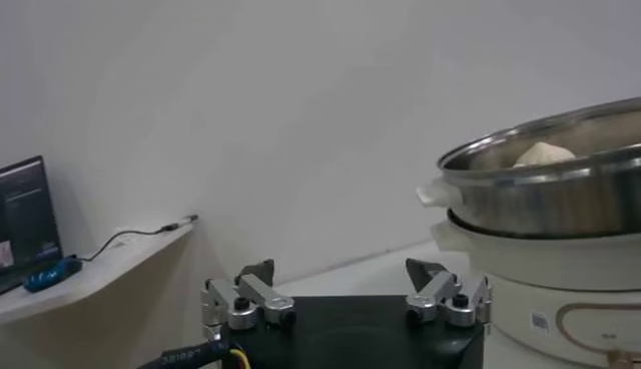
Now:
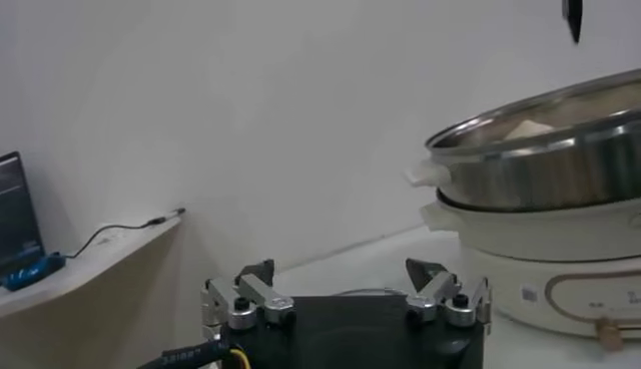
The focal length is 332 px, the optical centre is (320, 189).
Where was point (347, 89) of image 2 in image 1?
[360, 103]
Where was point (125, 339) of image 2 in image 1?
[135, 342]
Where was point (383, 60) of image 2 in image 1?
[397, 75]
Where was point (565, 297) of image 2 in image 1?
[576, 326]
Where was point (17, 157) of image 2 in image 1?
[40, 161]
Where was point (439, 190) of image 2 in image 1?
[450, 210]
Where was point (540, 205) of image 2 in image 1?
[552, 232]
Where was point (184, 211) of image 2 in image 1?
[197, 218]
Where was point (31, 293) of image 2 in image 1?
[49, 296]
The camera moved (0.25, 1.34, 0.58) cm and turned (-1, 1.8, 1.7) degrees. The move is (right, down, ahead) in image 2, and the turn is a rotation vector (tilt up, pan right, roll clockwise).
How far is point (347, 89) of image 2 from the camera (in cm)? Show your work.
In image 1: (360, 103)
Lens distortion: small
Corrected for the turn = (360, 103) rotated by (1, -1.8, -1.7) degrees = (347, 96)
Disparity in y = 96 − 89 = 7 px, too small to triangulate
Depth ≈ 71.0 cm
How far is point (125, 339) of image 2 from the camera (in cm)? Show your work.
In image 1: (135, 342)
Lens distortion: small
Corrected for the turn = (135, 342) rotated by (1, -1.8, -1.7) degrees = (127, 343)
Disparity in y = 343 − 339 = 4 px, too small to triangulate
Depth ≈ 81.8 cm
